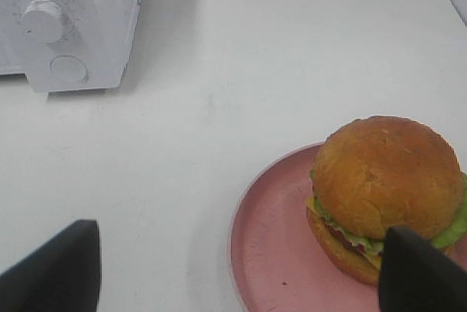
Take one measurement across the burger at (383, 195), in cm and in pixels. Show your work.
Actual size ≈ 11.7 cm
Opposite edges: (313, 234), (455, 157)
Apparent size = √((455 − 313)² + (234 − 157)²) = 162 px
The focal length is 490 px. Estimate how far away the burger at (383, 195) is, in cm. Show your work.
Distance = focal length × actual size / apparent size = 490 × 11.7 / 162 = 35.4 cm
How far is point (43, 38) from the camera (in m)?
0.46
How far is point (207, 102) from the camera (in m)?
0.52
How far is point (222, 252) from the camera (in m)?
0.40
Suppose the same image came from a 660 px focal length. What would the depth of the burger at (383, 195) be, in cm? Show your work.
Distance = focal length × actual size / apparent size = 660 × 11.7 / 162 = 47.7 cm
